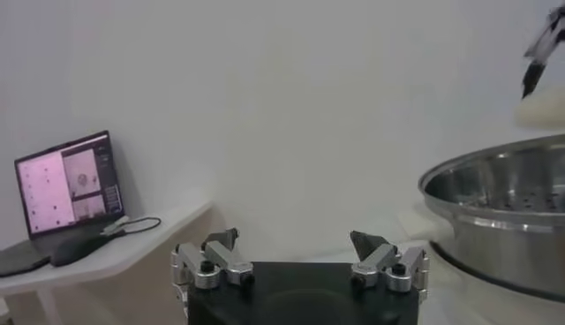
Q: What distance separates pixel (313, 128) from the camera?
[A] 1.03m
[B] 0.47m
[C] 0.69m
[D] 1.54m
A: C
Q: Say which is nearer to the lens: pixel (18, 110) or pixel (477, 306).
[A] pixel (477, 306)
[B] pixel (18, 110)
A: A
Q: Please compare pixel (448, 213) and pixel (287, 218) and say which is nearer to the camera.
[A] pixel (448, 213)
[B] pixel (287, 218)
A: A
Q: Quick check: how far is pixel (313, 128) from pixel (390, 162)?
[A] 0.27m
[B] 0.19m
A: B
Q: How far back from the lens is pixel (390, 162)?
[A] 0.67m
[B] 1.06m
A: A
